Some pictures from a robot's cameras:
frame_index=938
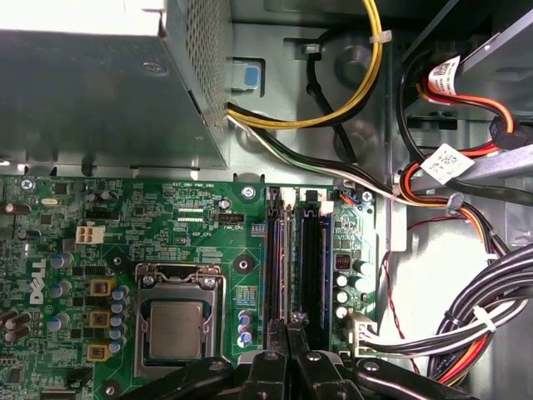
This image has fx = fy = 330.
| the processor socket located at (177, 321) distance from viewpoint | 18.9 centimeters |
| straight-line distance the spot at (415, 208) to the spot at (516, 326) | 10.6 centimeters |
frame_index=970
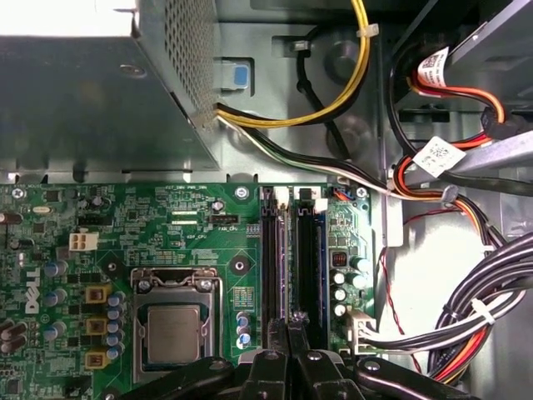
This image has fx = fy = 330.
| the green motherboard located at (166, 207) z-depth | 19.8 centimeters |
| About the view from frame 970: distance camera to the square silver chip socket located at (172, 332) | 18.7 centimeters |
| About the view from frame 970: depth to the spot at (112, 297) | 18.5 centimeters |
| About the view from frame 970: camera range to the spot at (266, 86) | 21.6 centimeters |
